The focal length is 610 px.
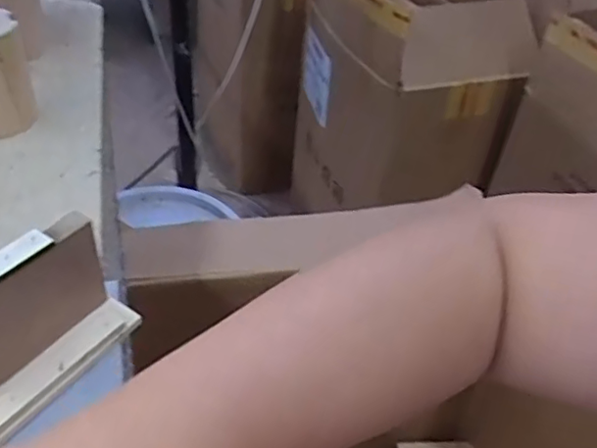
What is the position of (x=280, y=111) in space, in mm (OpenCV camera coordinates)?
(-43, -276, 1473)

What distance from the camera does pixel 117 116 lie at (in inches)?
76.66

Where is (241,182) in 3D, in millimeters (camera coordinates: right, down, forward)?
(-157, -114, 1662)

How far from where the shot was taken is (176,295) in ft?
1.99

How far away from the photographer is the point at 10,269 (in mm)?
330

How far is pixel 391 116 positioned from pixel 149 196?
421 millimetres

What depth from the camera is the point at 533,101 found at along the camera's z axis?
3.085ft

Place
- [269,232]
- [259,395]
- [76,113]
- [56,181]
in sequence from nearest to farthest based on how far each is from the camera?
[259,395], [56,181], [76,113], [269,232]

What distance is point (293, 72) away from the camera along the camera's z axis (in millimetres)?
1405

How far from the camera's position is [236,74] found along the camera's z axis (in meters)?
1.45

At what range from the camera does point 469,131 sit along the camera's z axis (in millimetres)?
1023

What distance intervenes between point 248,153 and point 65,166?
1076mm

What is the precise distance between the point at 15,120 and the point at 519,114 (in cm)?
74.7

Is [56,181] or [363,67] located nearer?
[56,181]

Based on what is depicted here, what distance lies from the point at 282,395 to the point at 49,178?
393mm

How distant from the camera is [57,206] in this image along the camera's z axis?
0.50 metres

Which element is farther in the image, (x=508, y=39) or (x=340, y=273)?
(x=508, y=39)

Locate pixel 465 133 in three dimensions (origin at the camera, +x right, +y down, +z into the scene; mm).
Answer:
(274, -150, 1026)

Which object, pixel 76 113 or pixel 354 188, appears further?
pixel 354 188

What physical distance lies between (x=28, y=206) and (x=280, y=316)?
0.36m

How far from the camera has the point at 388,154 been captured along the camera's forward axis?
1.07 metres

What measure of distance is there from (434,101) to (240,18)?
0.60 m

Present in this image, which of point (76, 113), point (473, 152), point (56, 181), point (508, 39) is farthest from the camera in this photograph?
point (473, 152)
